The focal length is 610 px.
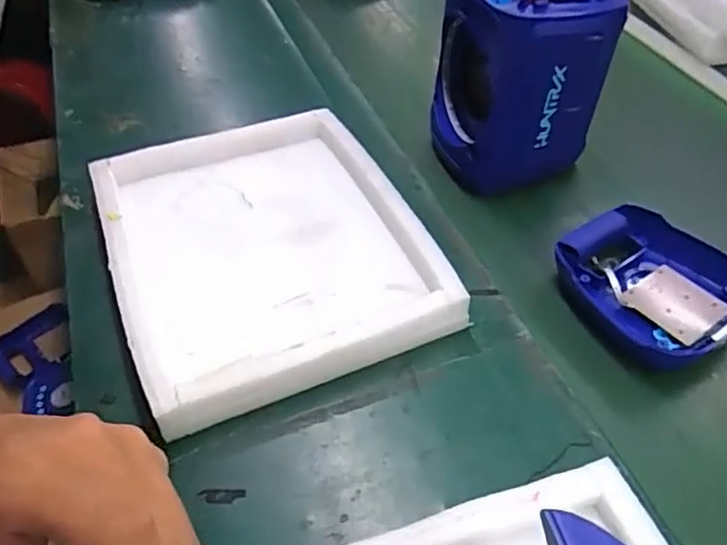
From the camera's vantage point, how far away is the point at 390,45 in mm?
1093

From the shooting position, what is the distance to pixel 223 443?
0.510 metres

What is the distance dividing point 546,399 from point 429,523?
0.170 metres

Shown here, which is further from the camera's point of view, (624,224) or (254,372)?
(624,224)

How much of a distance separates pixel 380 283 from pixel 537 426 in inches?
7.80

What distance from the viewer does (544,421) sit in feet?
1.672

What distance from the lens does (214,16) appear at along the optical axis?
3.618ft

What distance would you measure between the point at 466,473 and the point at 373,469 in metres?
0.074

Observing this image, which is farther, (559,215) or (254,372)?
(559,215)

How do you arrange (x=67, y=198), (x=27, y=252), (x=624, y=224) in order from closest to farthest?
1. (x=624, y=224)
2. (x=67, y=198)
3. (x=27, y=252)

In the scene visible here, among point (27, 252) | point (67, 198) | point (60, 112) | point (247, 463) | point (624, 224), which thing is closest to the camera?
point (247, 463)

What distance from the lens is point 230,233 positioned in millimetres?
678

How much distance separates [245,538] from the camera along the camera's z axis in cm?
45.3

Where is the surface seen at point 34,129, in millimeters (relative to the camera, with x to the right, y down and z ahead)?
(-809, -354, 1577)

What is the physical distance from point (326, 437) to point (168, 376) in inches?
5.39

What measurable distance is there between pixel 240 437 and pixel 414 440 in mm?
144

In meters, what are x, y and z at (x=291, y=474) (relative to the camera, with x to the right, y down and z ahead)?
(-0.056, 0.159, 0.487)

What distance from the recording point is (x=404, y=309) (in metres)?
0.545

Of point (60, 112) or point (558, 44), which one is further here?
point (60, 112)

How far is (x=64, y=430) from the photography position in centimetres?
23.2

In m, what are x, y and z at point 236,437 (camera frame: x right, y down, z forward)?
(-0.104, 0.136, 0.514)

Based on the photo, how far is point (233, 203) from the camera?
703 millimetres

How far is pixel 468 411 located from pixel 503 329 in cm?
9.9
